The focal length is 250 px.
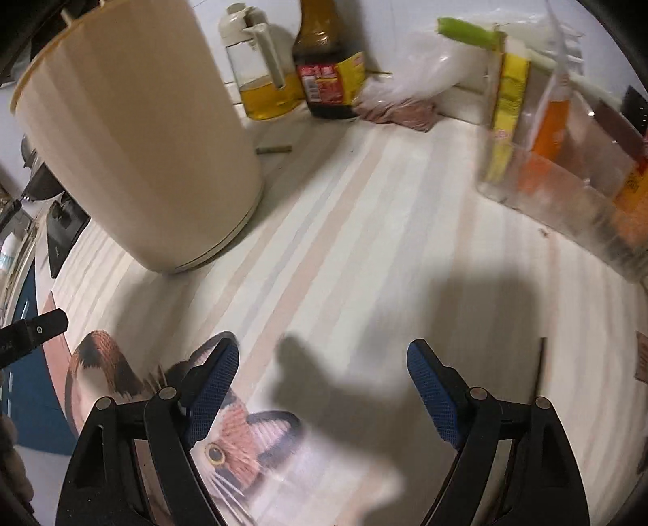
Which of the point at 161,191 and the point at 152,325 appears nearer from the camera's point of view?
the point at 161,191

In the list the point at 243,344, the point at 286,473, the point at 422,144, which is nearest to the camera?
the point at 286,473

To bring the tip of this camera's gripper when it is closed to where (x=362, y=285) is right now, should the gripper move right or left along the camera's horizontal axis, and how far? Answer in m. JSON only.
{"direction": "right", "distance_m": 0.025}

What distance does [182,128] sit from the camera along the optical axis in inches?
4.71

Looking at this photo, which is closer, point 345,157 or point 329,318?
point 329,318

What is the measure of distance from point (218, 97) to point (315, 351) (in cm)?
18.9

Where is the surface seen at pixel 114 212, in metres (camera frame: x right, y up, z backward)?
(-0.147, 0.044, -0.127)

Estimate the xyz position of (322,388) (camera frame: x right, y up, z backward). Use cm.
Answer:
(0.0, -6.7, -13.6)

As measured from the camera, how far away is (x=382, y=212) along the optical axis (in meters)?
0.188

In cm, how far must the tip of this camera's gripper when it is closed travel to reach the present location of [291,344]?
3.0

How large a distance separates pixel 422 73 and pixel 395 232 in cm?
21.1

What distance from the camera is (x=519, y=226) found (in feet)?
0.538

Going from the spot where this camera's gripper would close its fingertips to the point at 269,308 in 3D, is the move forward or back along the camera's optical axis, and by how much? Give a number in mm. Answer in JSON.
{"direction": "forward", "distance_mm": 34}

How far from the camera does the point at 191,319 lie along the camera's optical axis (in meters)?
0.168

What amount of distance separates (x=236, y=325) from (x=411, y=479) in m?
0.151

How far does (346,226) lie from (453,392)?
5.57 inches

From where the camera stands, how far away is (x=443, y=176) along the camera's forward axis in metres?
0.198

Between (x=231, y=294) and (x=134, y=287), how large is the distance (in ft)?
0.388

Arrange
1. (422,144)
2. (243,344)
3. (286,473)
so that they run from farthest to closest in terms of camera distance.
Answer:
(422,144) > (243,344) > (286,473)

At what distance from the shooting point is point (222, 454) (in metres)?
0.119

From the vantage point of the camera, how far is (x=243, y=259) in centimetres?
18.6

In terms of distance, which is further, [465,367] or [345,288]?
[345,288]

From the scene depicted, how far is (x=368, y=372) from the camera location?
0.136 m

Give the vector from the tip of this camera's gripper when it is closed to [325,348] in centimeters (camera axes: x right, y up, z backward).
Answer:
(0.1, -0.8, -1.7)

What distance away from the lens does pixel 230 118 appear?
0.515ft

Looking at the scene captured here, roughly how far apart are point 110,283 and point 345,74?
34.8 cm

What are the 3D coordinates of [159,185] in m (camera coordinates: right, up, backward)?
(-0.107, 0.058, -0.131)
